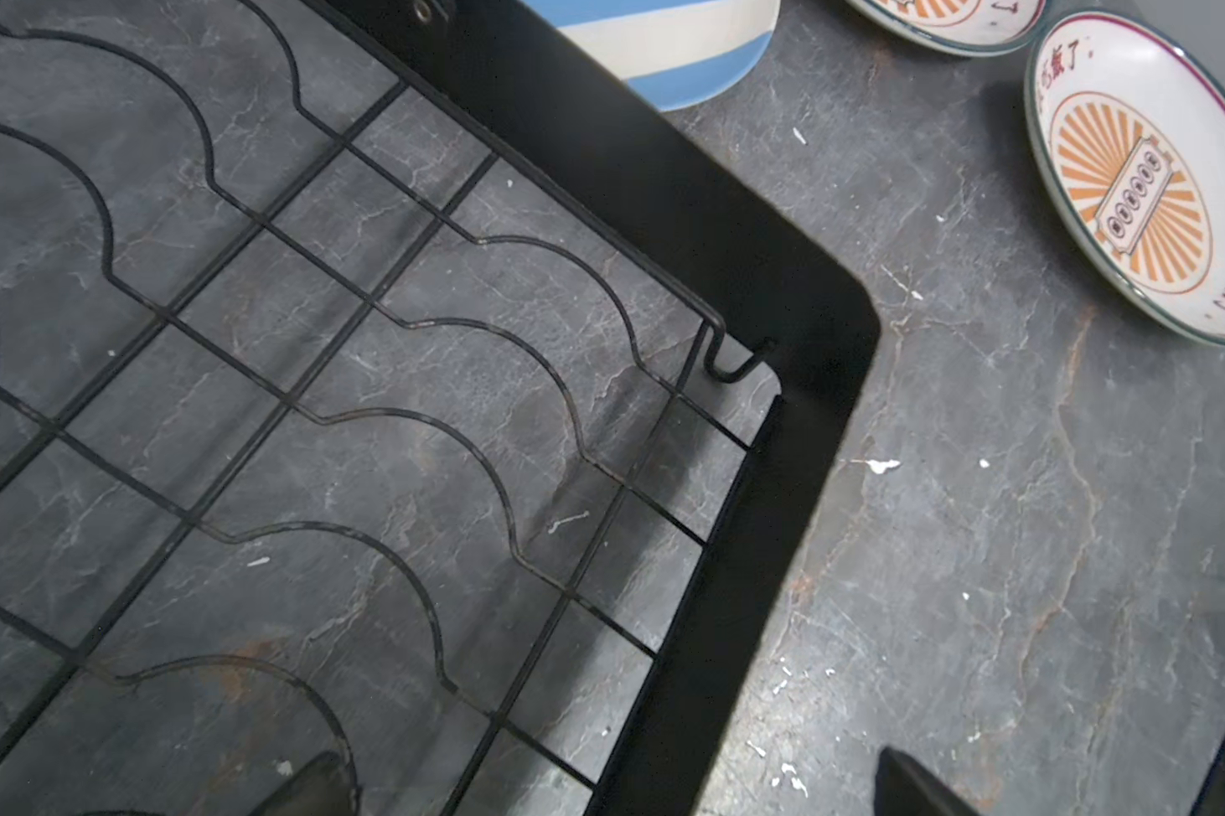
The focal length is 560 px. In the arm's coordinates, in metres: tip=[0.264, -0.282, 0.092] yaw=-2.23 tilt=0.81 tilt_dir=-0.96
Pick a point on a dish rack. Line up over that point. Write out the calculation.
Dish rack: at (322, 473)
Going straight down, the gripper lands at: (538, 708)
Offset right in the picture ≈ -0.068 m
Offset up in the picture ≈ 0.063 m
Picture right, in the arm's axes = (cos(yaw), sin(yaw)) = (cos(-2.23), sin(-2.23)) = (-0.612, -0.790)
Picture up, in the arm's axes = (-sin(yaw), cos(yaw)) = (0.790, -0.612)
Move = offset right × picture right + offset up × picture up = -0.068 × (-0.612, -0.790) + 0.063 × (0.790, -0.612) = (0.091, 0.015) m
Goal = tip + move = (0.264, -0.282) + (0.091, 0.015) = (0.355, -0.267) m
Distance to move = √(0.091² + 0.015²) = 0.092 m
Lined up before the move (within 0.02 m)? 0.092 ≥ 0.02, so no
